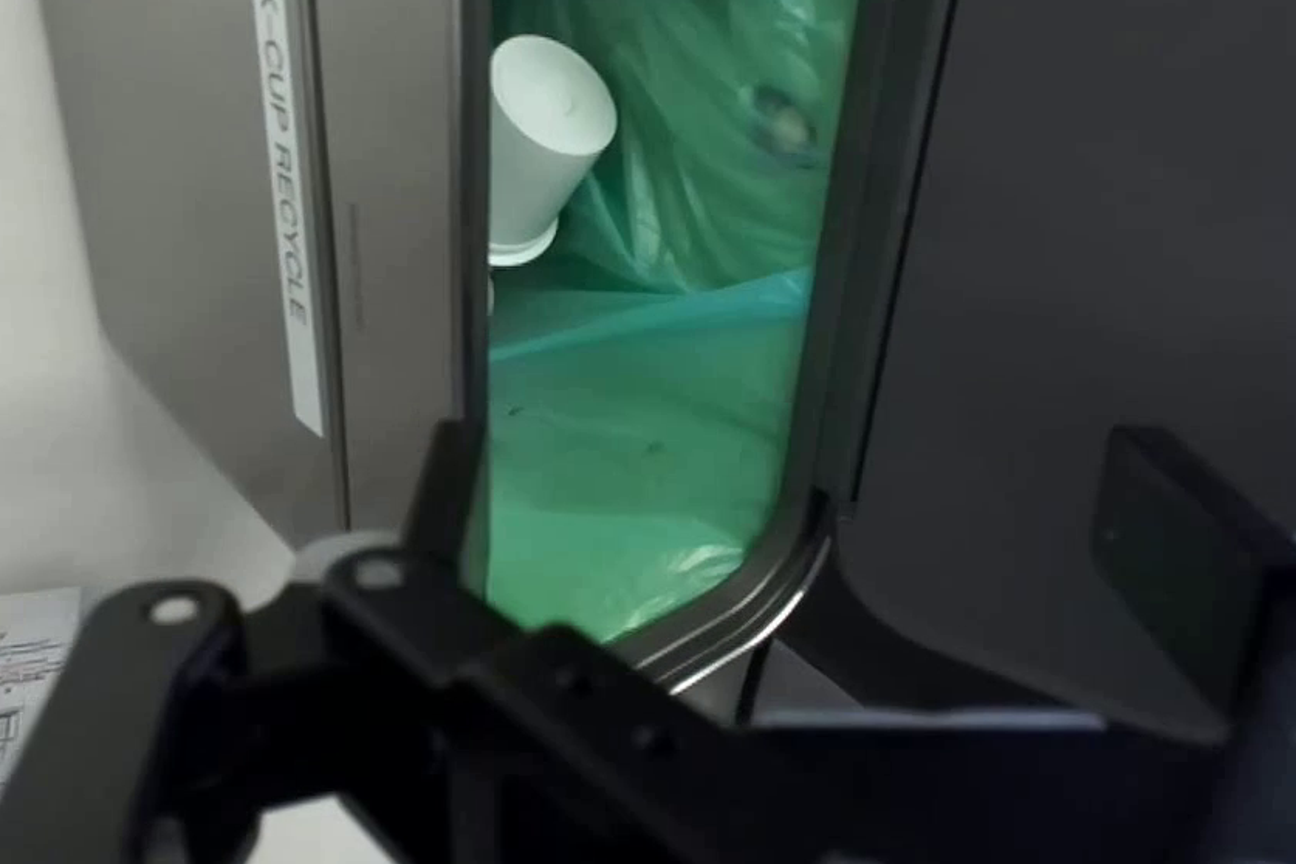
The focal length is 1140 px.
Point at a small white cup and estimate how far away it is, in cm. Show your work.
Position in the image: (553, 132)
Edges: (552, 238), (554, 40)
Size in the image = √((554 − 552)² + (238 − 40)²) = 198 px
Physical size ≈ 5.4 cm
Distance from the camera = focal length × physical size ÷ size in the image = 1140 × 5.4 ÷ 198 = 31.1 cm
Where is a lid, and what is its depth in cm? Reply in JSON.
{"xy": [1172, 124], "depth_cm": 21.4}
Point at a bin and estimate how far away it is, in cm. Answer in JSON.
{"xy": [197, 95], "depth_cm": 24.5}
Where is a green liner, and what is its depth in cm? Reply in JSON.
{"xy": [646, 451], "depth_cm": 31.2}
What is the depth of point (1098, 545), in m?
0.16
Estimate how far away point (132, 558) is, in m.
0.41
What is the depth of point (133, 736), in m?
0.09
